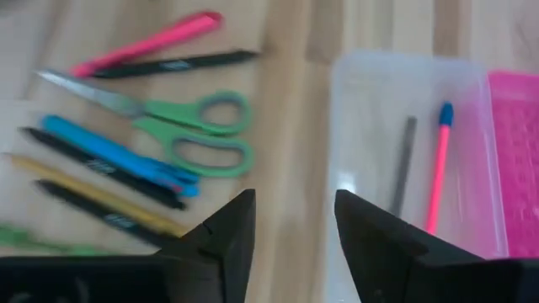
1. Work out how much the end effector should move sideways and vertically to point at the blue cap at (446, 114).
right 150 mm, up 2 mm
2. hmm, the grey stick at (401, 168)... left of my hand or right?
right
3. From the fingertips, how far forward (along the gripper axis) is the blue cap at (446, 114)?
about 149 mm
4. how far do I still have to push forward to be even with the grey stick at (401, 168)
about 128 mm
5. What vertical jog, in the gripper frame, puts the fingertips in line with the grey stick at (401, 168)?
down 42 mm
